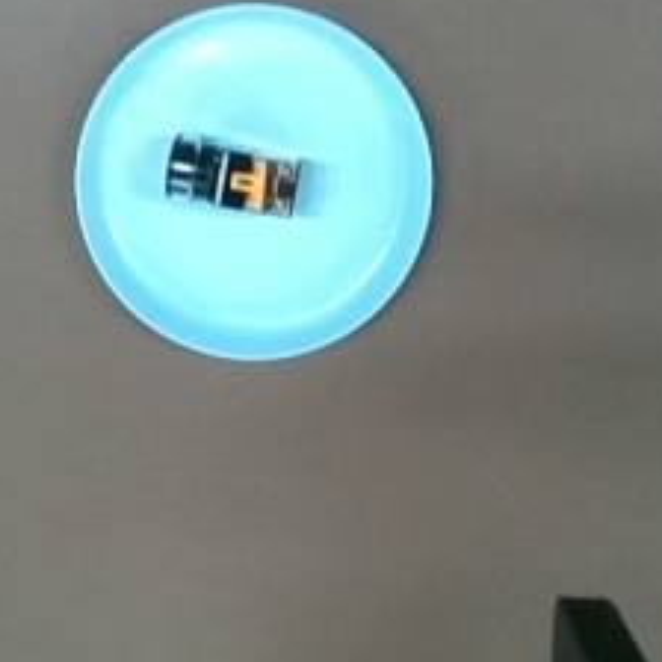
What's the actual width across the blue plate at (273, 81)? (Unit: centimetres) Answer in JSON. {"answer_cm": 18.6}
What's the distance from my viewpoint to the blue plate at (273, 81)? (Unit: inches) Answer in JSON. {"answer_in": 23.7}
